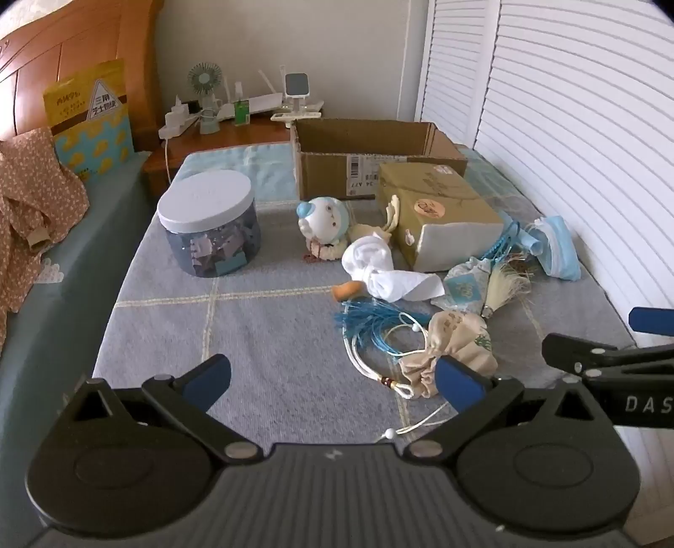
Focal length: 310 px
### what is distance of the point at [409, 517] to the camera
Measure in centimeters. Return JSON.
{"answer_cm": 4.0}

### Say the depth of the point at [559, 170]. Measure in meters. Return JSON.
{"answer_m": 0.366}

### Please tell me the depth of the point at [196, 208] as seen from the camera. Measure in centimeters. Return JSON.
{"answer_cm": 26.0}

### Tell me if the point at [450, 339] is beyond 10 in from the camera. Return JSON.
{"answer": false}

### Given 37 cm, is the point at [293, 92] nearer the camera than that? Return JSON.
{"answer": false}

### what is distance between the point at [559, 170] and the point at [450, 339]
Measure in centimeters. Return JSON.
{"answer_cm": 36.7}

